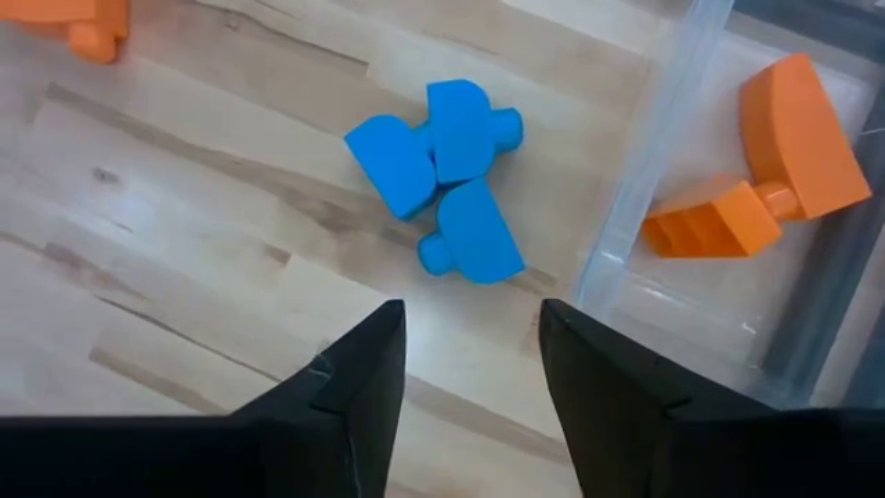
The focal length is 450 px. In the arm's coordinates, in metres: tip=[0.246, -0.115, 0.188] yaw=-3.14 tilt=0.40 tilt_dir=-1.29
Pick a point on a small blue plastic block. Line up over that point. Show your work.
Small blue plastic block: at (472, 244)
Spot straight below the gripper: (489, 283)
Error right in the picture ≈ -0.011 m
Error up in the picture ≈ 0.024 m
Picture right, in the arm's axes = (cos(yaw), sin(yaw)) = (cos(-3.14), sin(-3.14)) = (-1.000, -0.002)
Picture up, in the arm's axes = (-sin(yaw), cos(yaw)) = (0.002, -1.000)
Move = error right × picture right + error up × picture up = -0.011 × (-1.000, -0.002) + 0.024 × (0.002, -1.000) = (0.011, -0.024) m
Goal = tip + move = (0.246, -0.115) + (0.011, -0.024) = (0.257, -0.139) m
Length of the move = √(0.011² + (-0.024)²) = 0.026 m
Lined up to begin with (within 0.02 m)? 0.026 ≥ 0.02, so no
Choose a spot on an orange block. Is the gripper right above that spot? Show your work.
Orange block: at (90, 32)
Spot straight below the gripper: (489, 283)
Error right in the picture ≈ -0.272 m
Error up in the picture ≈ 0.167 m
Picture right, in the arm's axes = (cos(yaw), sin(yaw)) = (cos(-3.14), sin(-3.14)) = (-1.000, -0.002)
Picture up, in the arm's axes = (-sin(yaw), cos(yaw)) = (0.002, -1.000)
Move = error right × picture right + error up × picture up = -0.272 × (-1.000, -0.002) + 0.167 × (0.002, -1.000) = (0.272, -0.166) m
Goal = tip + move = (0.246, -0.115) + (0.272, -0.166) = (0.518, -0.281) m
Length of the move = √(0.272² + (-0.166)²) = 0.319 m
Lined up (within 0.02 m)? 0.319 ≥ 0.02, so no
